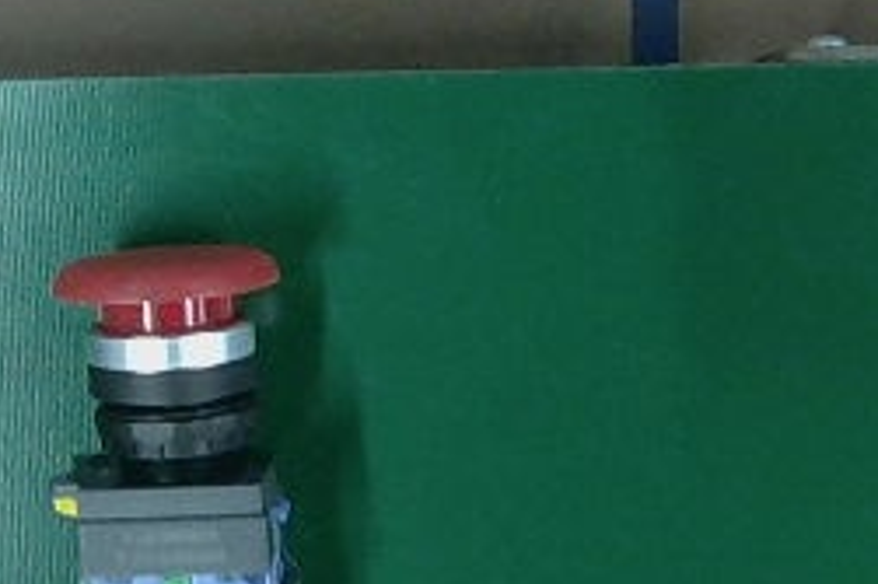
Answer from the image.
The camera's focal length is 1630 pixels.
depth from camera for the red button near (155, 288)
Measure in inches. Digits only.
10.9
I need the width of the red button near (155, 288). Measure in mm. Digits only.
15
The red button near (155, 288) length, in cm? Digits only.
3.6
